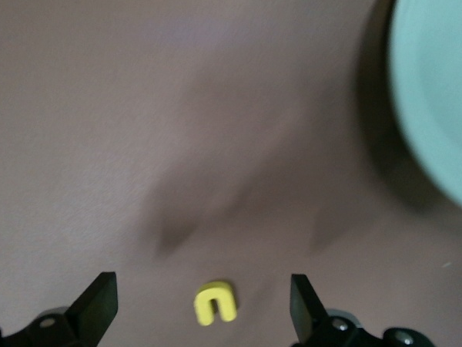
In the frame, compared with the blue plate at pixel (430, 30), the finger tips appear lower.
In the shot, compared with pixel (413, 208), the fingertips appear lower.
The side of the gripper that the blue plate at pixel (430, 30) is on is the right.
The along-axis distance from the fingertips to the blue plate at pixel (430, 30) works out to 0.012 metres.
